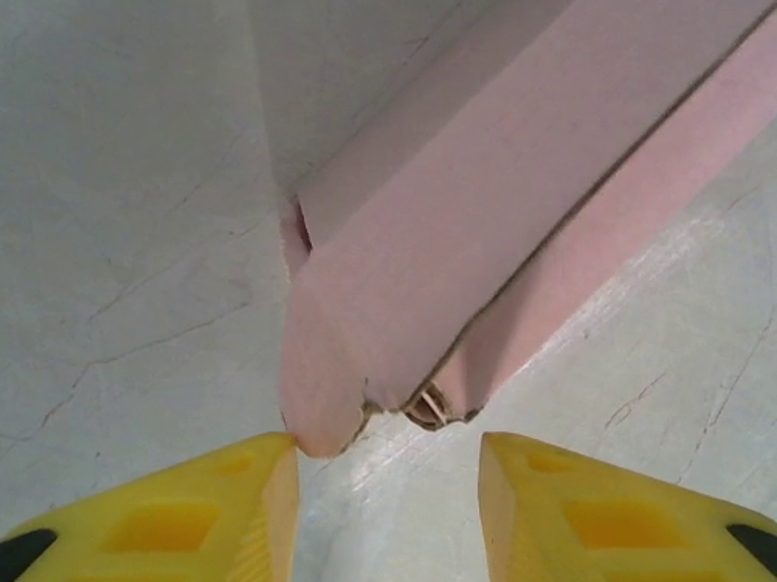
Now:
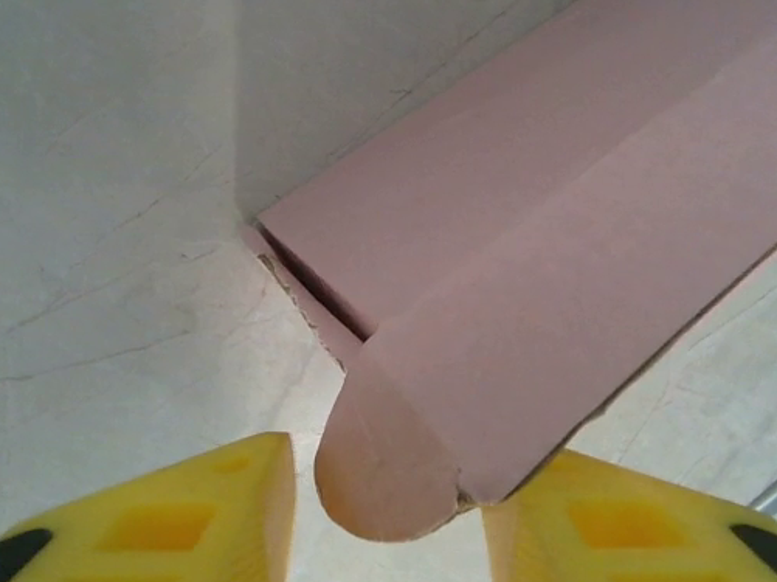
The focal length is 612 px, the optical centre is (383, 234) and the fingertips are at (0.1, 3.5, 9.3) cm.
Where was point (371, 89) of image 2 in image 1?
[386, 43]
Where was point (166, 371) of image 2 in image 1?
[232, 344]
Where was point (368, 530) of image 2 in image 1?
[315, 446]
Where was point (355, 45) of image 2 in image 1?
[364, 3]
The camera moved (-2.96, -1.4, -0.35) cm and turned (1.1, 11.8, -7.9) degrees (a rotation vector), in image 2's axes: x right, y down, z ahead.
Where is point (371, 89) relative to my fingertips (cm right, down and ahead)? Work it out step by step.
Match in image 1: (386, 43)
Lens distortion: small
Without the rotation = (386, 43) rotated by (-1.1, -11.8, 7.9) degrees = (285, 46)
Shift in x = 285 - 371 = -86 px
Pixels from centre = 285 - 383 = -98 px
Depth = (focal length × move right - pixels from centre × move ahead) / shift = (612 × (-2.96) - (-98) × (-0.35)) / (-86) = (-1811.52 - 34.3) / (-86) = -1845.82 / (-86) = 21.5 cm
Right of the camera = (x - centre x) × depth / focal length = (371 - 383) × 21.5 / 612 = -0.4 cm
Down from the camera = (y - centre y) × depth / focal length = (89 - 234) × 21.5 / 612 = -5.1 cm
Offset = (right, down, depth) - fingertips = (-0.4, -5.1, 21.5) - (0.1, 3.5, 9.3) = (-0.5, -8.6, 12.2) cm
Between the fingers? no
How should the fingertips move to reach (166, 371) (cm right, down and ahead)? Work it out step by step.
Match in image 1: (232, 344)
Lens distortion: small
Without the rotation = (232, 344) rotated by (-1.1, -11.8, 7.9) degrees = (72, 333)
Shift in x = 72 - 166 = -94 px
Pixels from centre = 72 - 383 = -311 px
Depth = (focal length × move right - pixels from centre × move ahead) / shift = (612 × (-2.96) - (-311) × (-0.35)) / (-94) = (-1811.52 - 108.85) / (-94) = -1920.37 / (-94) = 20.4 cm
Right of the camera = (x - centre x) × depth / focal length = (166 - 383) × 20.4 / 612 = -7.2 cm
Down from the camera = (y - centre y) × depth / focal length = (371 - 234) × 20.4 / 612 = 4.6 cm
Offset = (right, down, depth) - fingertips = (-7.2, 4.6, 20.4) - (0.1, 3.5, 9.3) = (-7.3, 1.1, 11.1) cm
Between the fingers? no
